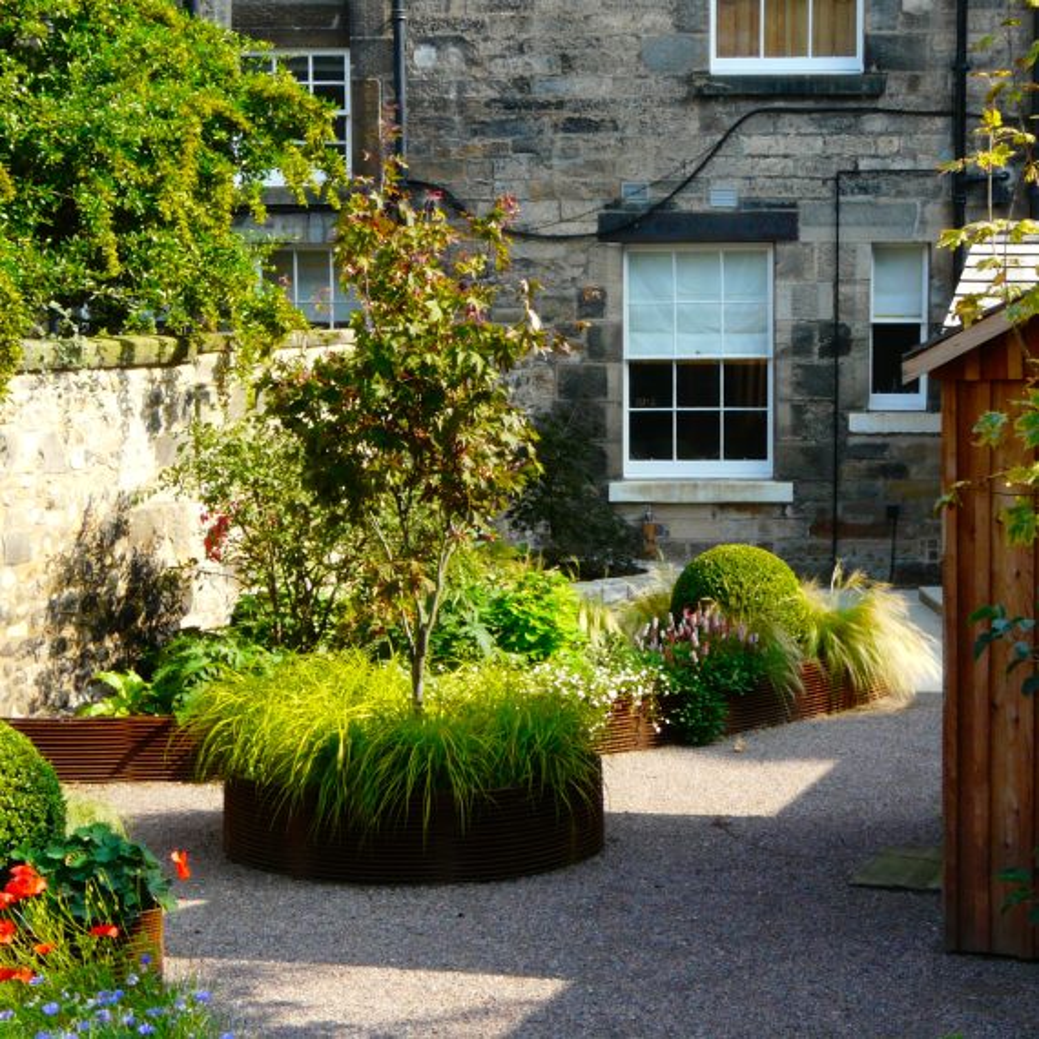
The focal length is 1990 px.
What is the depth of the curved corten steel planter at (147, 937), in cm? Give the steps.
Endpoints: (160, 907), (159, 976)
Physical size ≈ 23.3 cm
Size in the image = sqrt((160 - 159)^2 + (976 - 907)^2) = 69 px
Depth = focal length * physical size / size in the image = 1990 * 23.3 / 69 = 672.0 cm
